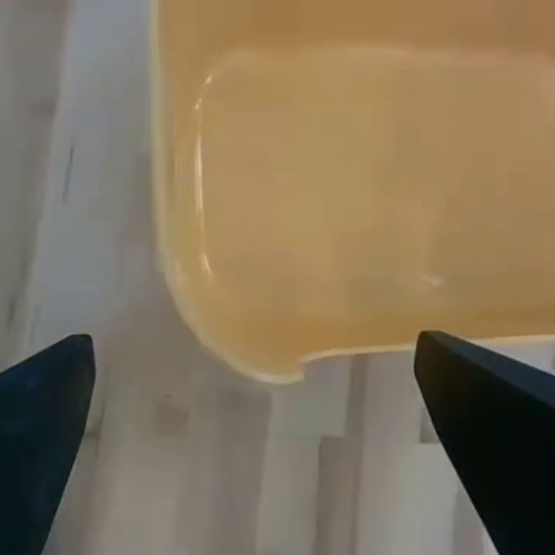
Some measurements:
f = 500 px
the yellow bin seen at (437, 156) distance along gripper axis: 19.5 centimeters.
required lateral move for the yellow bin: Right.
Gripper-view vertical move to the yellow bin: Up.
